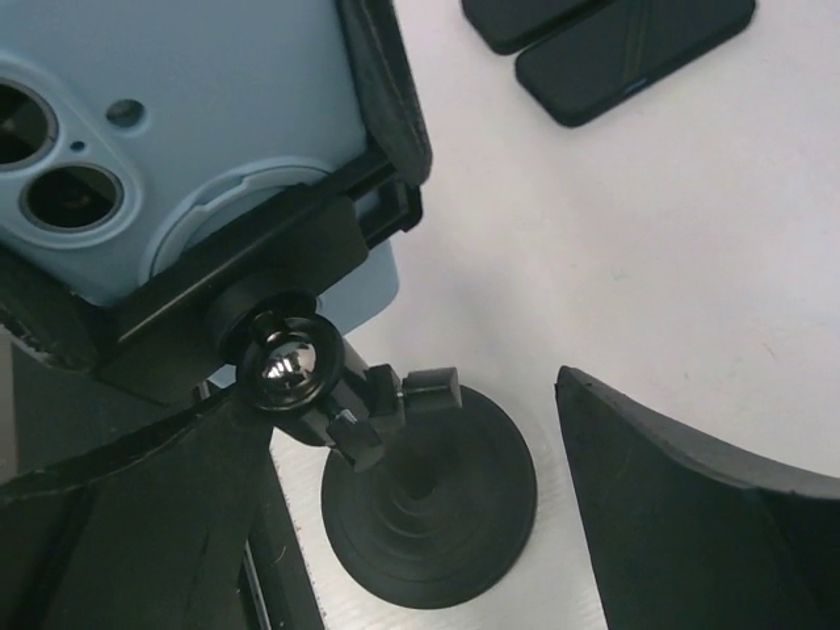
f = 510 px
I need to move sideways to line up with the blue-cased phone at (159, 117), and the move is 4 cm to the left.
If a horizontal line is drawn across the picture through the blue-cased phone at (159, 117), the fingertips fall below it.
